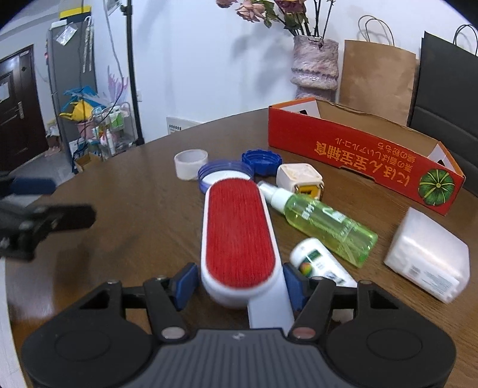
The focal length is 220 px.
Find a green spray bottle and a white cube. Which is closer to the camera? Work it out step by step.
Green spray bottle: pixel (326, 224), depth ≈ 17.4 cm
White cube: pixel (300, 179), depth ≈ 21.9 cm
Depths: 17.4 < 21.9
Answer: green spray bottle
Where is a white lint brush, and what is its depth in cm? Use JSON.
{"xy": [239, 230], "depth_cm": 14.8}
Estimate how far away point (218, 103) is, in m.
0.886
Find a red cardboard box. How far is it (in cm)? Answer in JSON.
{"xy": [358, 155], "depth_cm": 28.0}
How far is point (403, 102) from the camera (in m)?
0.372
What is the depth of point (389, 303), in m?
0.066
